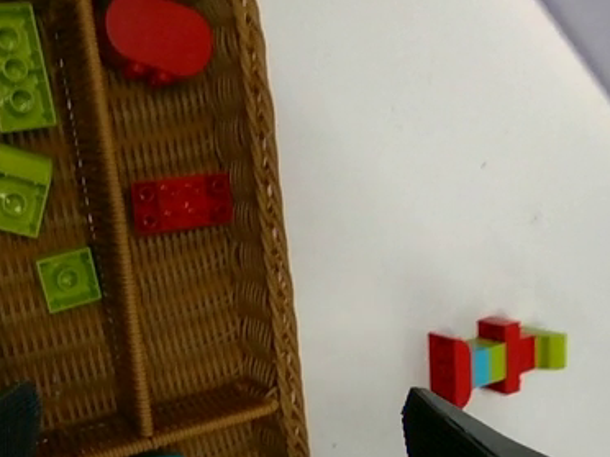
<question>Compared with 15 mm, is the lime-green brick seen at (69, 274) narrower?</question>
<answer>No</answer>
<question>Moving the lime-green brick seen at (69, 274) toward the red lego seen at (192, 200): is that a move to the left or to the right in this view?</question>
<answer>Right</answer>
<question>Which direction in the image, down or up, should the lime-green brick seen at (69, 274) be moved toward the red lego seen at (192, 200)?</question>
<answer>Up</answer>
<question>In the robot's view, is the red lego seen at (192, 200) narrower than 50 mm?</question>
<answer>Yes</answer>
